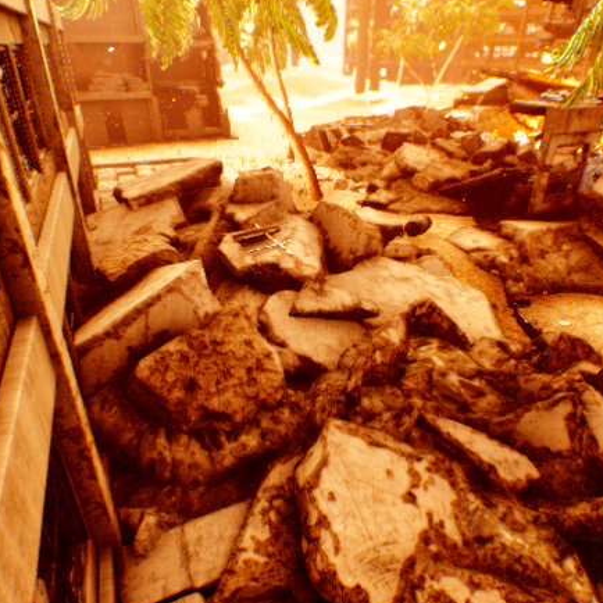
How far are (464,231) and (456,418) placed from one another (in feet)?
30.2

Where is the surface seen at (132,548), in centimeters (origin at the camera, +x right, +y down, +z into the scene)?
(-198, 287, 539)

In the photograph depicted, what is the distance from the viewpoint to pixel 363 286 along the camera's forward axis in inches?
376

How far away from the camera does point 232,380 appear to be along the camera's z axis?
6.21 metres

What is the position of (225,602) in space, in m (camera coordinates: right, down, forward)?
(-0.81, 3.19, 4.92)

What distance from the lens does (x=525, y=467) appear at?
581cm

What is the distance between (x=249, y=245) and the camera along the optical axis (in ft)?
31.1

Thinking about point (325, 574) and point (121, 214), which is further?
point (121, 214)

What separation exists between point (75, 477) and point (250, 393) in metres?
2.32

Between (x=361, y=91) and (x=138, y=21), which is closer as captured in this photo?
(x=138, y=21)

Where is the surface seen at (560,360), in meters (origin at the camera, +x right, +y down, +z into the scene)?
(5.15, 1.15, 8.86)

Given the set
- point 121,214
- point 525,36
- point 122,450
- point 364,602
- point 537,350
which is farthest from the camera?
point 525,36

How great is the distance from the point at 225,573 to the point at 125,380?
9.18 feet

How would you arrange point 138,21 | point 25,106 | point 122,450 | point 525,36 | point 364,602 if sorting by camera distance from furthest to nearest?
point 525,36, point 138,21, point 122,450, point 25,106, point 364,602

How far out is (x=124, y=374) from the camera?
633 cm

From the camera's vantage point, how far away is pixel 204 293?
6.29 m

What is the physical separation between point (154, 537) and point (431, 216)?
13628mm

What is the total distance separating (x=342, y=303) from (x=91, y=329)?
166 inches

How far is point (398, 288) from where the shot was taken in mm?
9891

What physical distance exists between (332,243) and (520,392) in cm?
534

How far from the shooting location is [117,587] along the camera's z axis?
16.7 feet

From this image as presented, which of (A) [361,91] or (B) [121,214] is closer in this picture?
(B) [121,214]

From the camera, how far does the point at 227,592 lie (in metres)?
4.96
